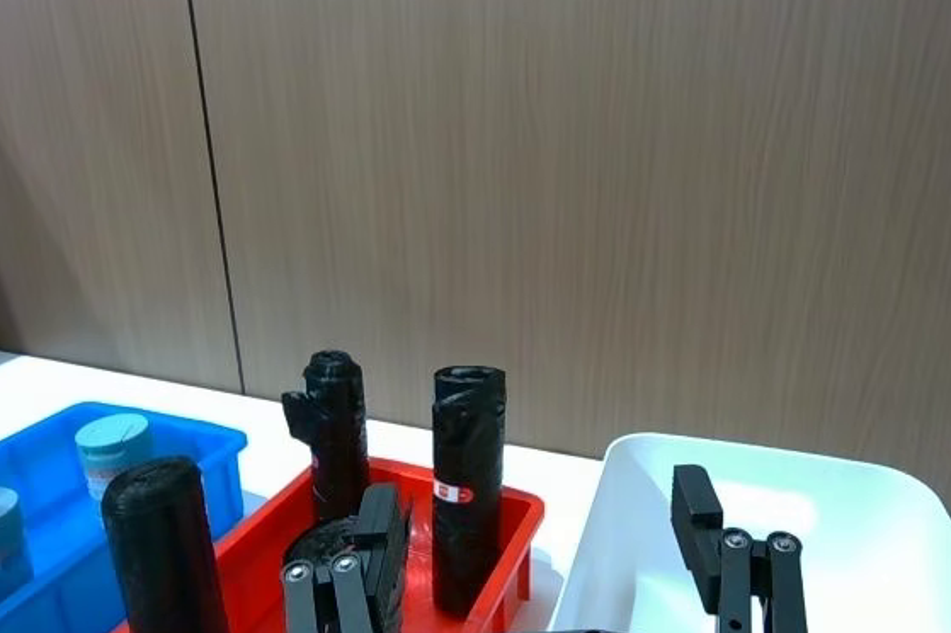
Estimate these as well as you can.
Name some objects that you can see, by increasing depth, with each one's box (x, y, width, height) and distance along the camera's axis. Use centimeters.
1. black cylinder: [432, 366, 73, 250], 40.9 cm
2. black cylinder: [282, 351, 87, 170], 44.2 cm
3. small jar: [75, 413, 78, 89], 49.0 cm

